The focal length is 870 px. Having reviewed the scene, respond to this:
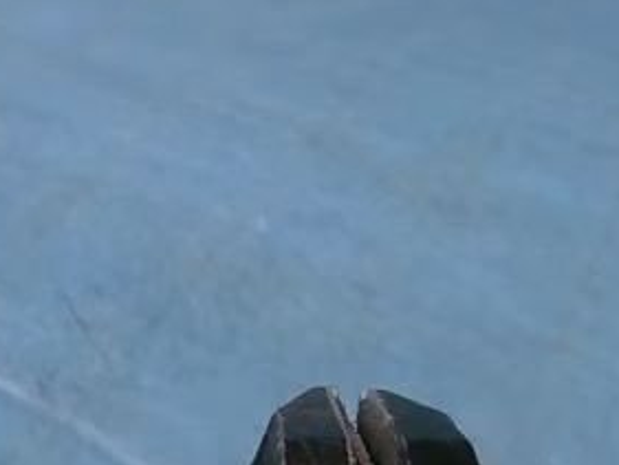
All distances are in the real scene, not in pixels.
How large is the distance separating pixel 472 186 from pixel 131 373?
0.09 meters

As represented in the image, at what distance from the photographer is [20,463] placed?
0.15 metres

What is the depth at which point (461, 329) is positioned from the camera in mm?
179

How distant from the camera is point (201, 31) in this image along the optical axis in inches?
10.02

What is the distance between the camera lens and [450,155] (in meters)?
0.22

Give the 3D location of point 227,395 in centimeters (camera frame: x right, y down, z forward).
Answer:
(-1.5, 3.1, 16.3)

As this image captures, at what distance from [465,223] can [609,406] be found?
54 millimetres

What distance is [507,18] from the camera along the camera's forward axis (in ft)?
0.86

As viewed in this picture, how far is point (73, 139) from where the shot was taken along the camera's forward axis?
0.22 m

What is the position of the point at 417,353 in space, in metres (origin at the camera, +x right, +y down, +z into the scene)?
(0.021, 0.024, 0.173)

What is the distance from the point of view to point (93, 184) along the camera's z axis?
20.6 centimetres

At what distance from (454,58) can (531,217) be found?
0.209ft

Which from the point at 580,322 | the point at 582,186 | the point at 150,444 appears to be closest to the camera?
the point at 150,444

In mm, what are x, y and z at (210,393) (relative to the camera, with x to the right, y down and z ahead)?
(-19, 31, 164)

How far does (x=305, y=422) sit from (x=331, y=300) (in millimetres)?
99

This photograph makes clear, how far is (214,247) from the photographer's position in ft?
0.63

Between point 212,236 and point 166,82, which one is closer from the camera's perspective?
point 212,236

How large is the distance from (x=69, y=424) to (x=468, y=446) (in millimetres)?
98

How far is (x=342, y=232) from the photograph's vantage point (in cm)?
19.7

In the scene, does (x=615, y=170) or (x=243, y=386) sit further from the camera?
(x=615, y=170)

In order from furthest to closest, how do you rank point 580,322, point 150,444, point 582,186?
1. point 582,186
2. point 580,322
3. point 150,444

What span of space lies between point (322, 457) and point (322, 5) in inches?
8.12
